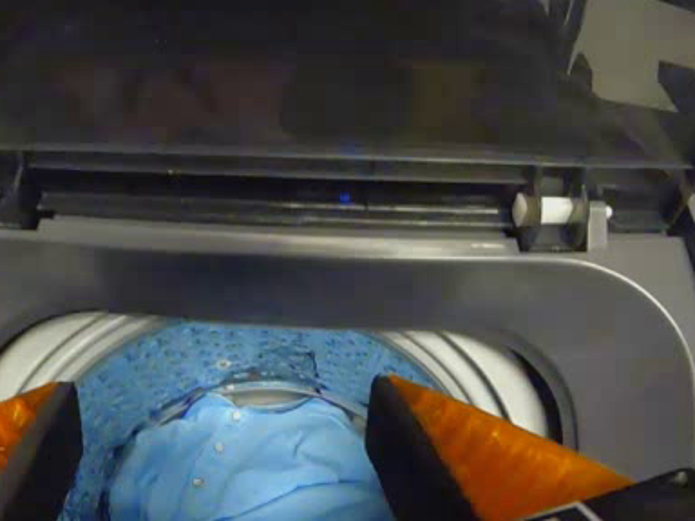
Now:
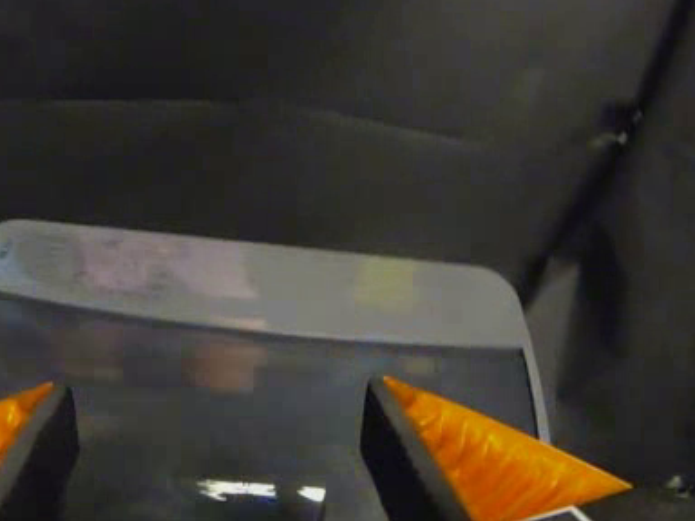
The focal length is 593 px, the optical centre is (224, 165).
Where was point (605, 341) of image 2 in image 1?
hidden
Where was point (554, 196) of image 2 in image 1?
out of view
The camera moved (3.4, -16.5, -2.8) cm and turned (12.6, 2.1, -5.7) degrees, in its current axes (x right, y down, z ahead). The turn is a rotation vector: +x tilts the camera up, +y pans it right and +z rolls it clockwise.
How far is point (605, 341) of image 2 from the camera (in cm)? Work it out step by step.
Match in image 1: hidden, so can't triangulate
Depth ≈ 66.7 cm
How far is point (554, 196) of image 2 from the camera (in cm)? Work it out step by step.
Match in image 1: out of view, so can't triangulate
Depth ≈ 73.5 cm
